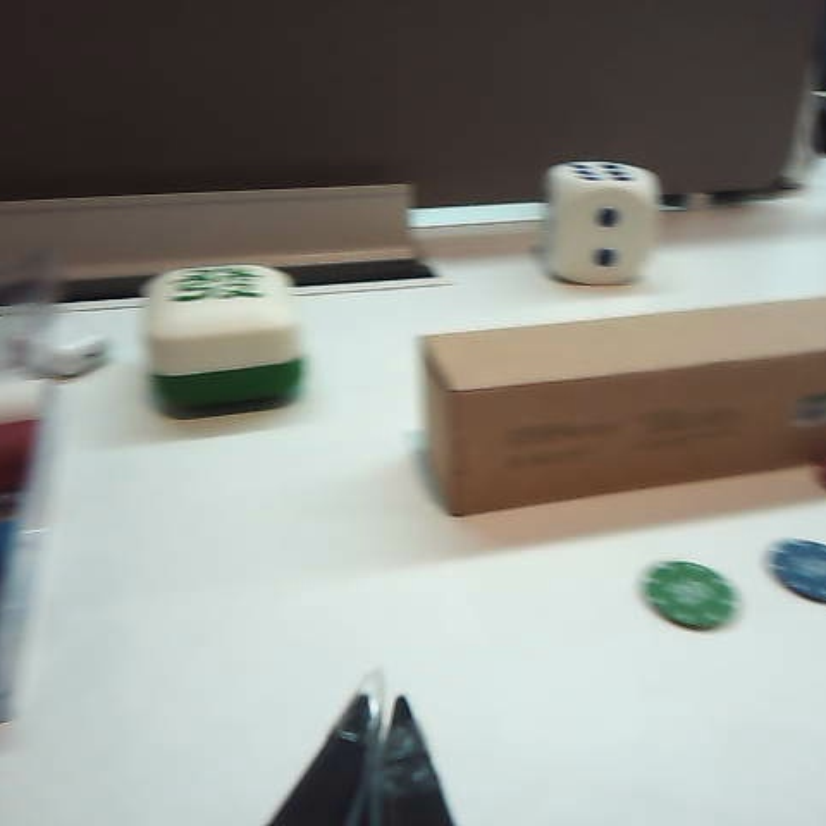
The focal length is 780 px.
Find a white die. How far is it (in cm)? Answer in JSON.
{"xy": [604, 205], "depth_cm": 60.8}
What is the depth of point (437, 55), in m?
0.68
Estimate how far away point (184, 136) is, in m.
0.66
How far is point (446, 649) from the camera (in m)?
0.30
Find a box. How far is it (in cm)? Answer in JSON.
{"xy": [551, 412], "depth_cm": 35.7}
